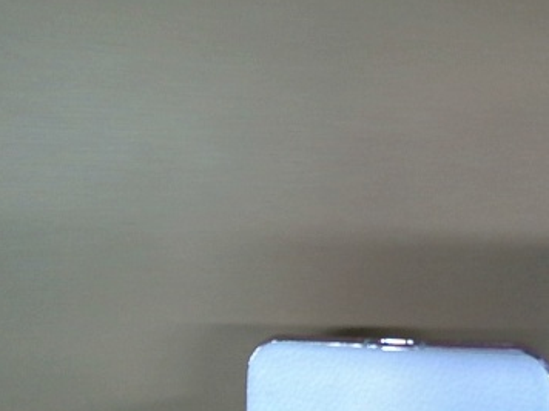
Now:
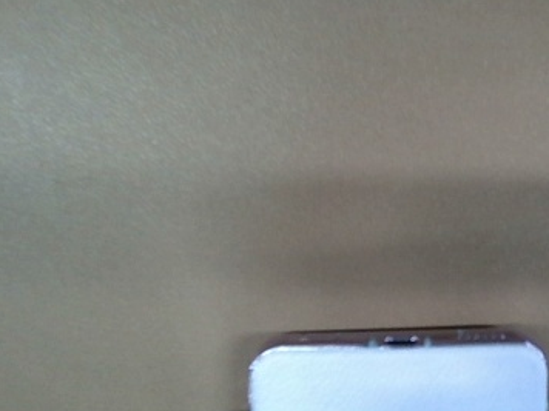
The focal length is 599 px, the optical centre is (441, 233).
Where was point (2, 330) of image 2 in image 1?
out of view
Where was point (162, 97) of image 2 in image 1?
out of view
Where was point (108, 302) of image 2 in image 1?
out of view
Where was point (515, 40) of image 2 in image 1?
out of view
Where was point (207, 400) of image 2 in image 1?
out of view
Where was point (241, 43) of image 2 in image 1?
out of view
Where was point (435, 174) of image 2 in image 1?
out of view
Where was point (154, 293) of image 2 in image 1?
out of view
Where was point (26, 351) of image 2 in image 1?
out of view
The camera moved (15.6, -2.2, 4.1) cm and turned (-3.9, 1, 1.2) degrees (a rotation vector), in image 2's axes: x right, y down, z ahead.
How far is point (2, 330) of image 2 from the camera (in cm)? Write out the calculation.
Match in image 1: out of view, so can't triangulate
Estimated depth ≈ 15.3 cm
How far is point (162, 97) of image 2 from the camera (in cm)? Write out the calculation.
Match in image 1: out of view, so can't triangulate
Estimated depth ≈ 15.2 cm
